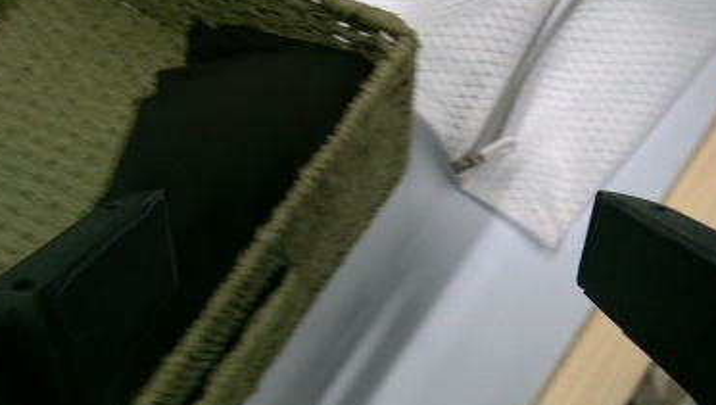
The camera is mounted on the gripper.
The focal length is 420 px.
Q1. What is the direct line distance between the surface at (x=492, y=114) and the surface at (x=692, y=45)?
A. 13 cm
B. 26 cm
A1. A

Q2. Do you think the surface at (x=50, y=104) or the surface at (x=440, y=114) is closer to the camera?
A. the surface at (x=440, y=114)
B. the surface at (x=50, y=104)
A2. A

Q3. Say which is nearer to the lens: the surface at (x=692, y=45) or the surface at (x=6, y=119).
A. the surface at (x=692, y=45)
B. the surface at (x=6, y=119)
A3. A

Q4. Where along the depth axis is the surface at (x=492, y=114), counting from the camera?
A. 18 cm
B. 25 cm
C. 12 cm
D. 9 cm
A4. B

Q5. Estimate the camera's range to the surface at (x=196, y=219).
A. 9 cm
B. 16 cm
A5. B

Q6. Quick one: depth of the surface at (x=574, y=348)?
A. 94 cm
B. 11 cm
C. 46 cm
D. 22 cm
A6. D

